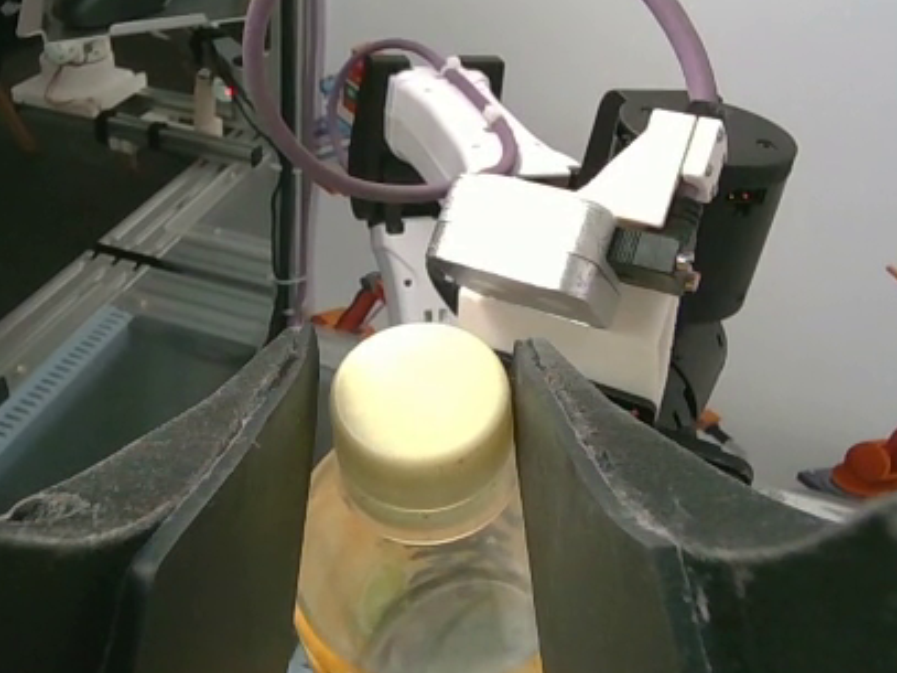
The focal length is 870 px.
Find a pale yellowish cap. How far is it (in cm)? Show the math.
Position in the image: (422, 393)
Edge pixels: (422, 323), (422, 530)
Apparent size = 530 - 323 = 207 px
Actual size ~ 3.3 cm
Distance from the camera = focal length * actual size / apparent size = 870 * 3.3 / 207 = 13.9 cm
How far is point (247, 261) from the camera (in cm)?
108.2
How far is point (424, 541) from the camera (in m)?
0.14
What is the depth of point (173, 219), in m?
1.15
